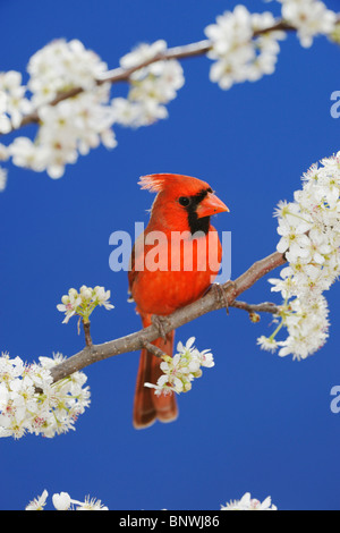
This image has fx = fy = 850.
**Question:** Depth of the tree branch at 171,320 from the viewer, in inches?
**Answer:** 27.3

